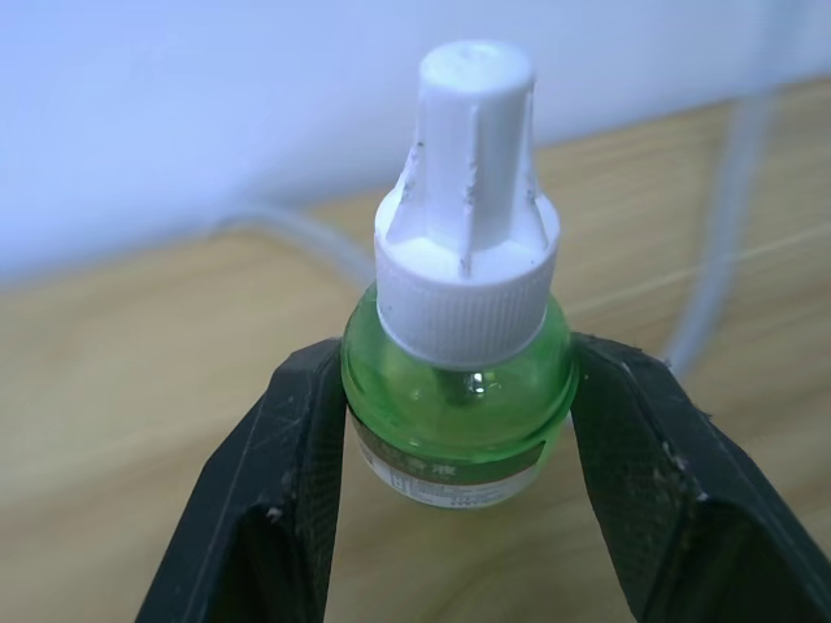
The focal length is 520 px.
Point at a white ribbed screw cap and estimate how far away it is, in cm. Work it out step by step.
Position in the image: (465, 226)
Opposite edges: (467, 42), (467, 369)
Apparent size = 369 - 42 = 327 px
Physical size: about 4.1 cm
Depth = focal length * physical size / apparent size = 520 * 4.1 / 327 = 6.5 cm
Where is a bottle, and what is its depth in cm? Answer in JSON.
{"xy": [460, 369], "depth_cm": 7.2}
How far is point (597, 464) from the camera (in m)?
0.08
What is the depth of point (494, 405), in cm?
7.5
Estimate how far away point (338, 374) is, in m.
0.08
